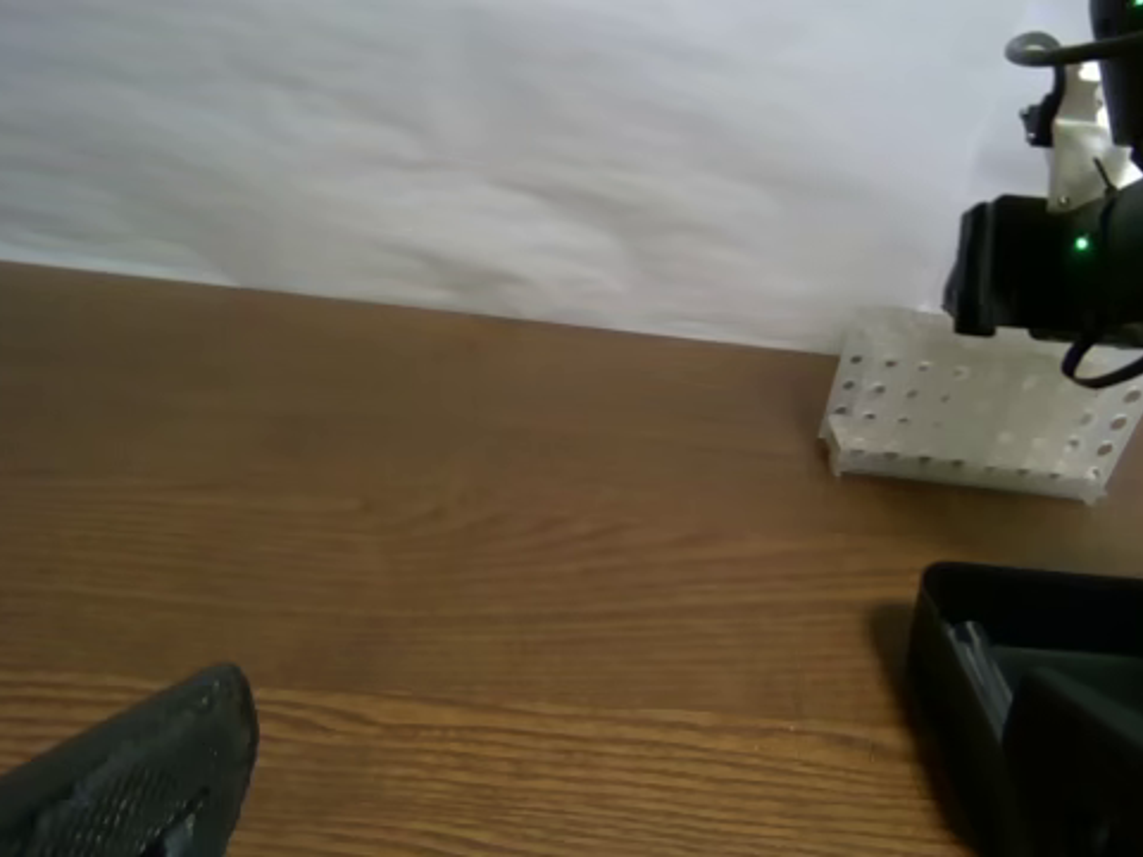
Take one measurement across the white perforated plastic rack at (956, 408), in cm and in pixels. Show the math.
True size: about 18.5 cm
Edge pixels: (834, 388), (1137, 420)
Size in pixels = sqrt((1137 - 834)^2 + (420 - 388)^2) = 305 px
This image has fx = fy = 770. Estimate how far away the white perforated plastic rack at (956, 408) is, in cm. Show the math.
Depth = focal length * true size / size in pixels = 770 * 18.5 / 305 = 46.7 cm
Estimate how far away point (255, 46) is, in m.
0.524
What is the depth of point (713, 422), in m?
0.524
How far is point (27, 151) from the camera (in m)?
0.559
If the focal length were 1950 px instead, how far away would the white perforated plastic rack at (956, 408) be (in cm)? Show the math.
Depth = focal length * true size / size in pixels = 1950 * 18.5 / 305 = 118.3 cm
